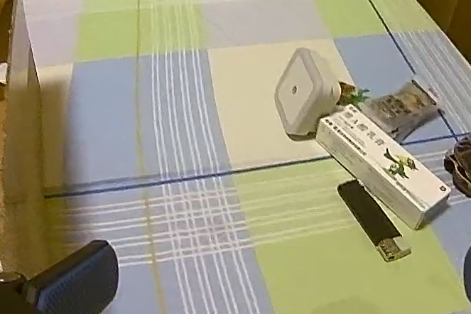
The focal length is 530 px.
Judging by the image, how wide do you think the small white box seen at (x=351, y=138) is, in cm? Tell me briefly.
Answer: My estimate is 4.6 cm.
